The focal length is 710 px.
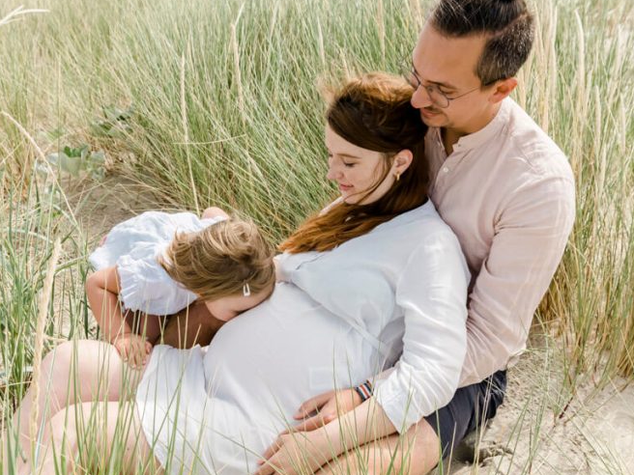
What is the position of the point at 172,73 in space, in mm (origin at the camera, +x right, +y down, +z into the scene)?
(-615, -697, 3020)

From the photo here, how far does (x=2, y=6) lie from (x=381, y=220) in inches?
230

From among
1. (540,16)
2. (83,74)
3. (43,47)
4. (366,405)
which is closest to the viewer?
(366,405)

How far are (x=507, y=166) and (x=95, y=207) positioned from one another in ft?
6.57

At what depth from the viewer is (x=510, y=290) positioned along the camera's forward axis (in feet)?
5.21

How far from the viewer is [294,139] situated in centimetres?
246

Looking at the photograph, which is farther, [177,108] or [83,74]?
[83,74]

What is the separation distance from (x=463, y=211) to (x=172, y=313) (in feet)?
2.51

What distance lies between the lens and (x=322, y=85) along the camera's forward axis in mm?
1824

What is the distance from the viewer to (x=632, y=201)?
2.14m

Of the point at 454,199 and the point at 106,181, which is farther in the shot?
the point at 106,181

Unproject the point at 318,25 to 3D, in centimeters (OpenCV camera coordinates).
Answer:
(0, -81, 271)

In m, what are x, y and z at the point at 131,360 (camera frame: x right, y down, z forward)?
(-0.43, 0.29, 1.64)

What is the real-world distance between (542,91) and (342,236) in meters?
0.89

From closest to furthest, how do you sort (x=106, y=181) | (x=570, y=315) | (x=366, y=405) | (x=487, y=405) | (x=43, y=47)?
(x=366, y=405)
(x=487, y=405)
(x=570, y=315)
(x=106, y=181)
(x=43, y=47)

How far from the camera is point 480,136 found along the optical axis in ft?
5.36

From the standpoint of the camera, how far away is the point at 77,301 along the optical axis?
1749 mm

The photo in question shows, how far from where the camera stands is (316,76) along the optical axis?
8.66ft

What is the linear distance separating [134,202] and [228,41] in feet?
2.74

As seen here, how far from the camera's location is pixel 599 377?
2.07 meters

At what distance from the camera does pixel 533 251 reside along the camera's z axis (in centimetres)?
156

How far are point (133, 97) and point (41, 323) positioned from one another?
266 centimetres

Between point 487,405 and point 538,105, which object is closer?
point 487,405
